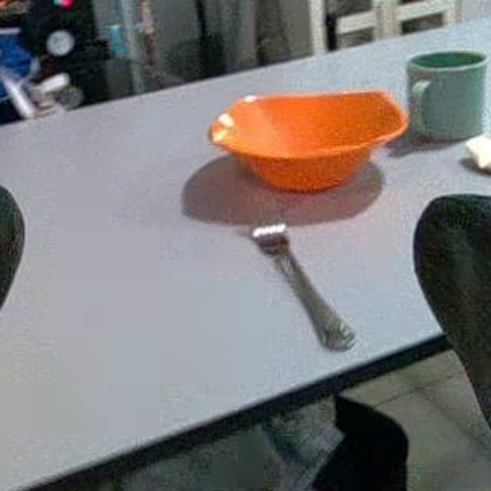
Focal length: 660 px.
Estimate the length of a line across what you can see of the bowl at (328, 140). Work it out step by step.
Actual size ≈ 15.5 cm
Opposite edges: (219, 146), (393, 138)
Size in pixels = sqrt((393 - 219)^2 + (146 - 138)^2) = 174 px
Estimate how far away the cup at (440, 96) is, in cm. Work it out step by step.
Actual size ≈ 7.1 cm
Opposite edges: (409, 96), (483, 96)
Size in pixels = 483 - 409 = 74 px
Distance = focal length * actual size / size in pixels = 660 * 7.1 / 74 = 63.3 cm
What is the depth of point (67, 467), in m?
0.34
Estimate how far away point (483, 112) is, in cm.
66.6
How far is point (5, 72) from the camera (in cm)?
103.4
